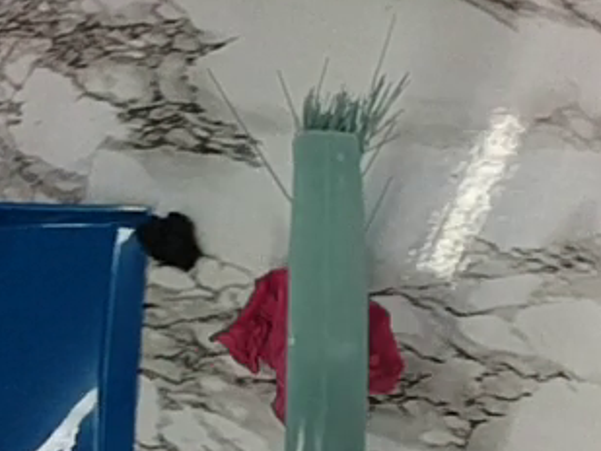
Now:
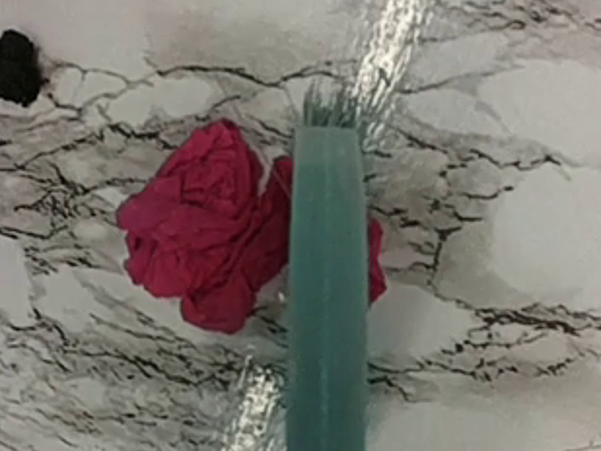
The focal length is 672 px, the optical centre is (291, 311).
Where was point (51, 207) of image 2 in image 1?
[184, 361]
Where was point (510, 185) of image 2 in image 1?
[529, 392]
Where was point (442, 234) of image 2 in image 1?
[473, 423]
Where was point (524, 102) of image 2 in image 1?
[547, 329]
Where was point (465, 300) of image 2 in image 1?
out of view
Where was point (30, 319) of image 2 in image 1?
[154, 441]
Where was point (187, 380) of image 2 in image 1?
out of view
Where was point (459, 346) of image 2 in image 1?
out of view
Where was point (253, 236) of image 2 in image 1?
hidden
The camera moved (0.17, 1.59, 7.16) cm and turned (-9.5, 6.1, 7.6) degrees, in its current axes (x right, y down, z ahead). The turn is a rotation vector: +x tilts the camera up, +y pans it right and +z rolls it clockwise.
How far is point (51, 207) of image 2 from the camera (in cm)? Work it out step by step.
In image 1: (184, 361)
Lens distortion: too large to triangulate
Depth ≈ 20.1 cm
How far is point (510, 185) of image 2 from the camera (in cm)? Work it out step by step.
In image 1: (529, 392)
Lens distortion: too large to triangulate
Depth ≈ 19.0 cm
